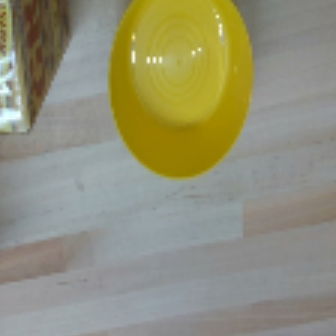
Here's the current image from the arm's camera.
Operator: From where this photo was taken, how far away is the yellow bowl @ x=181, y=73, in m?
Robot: Looks like 0.362 meters.
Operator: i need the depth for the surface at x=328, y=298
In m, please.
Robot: The camera is 0.441 meters from the surface at x=328, y=298.
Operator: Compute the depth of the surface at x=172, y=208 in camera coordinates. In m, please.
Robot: Somewhere near 0.399 meters.
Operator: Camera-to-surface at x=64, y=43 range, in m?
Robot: That's 0.328 meters.
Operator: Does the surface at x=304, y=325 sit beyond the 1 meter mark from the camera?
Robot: No
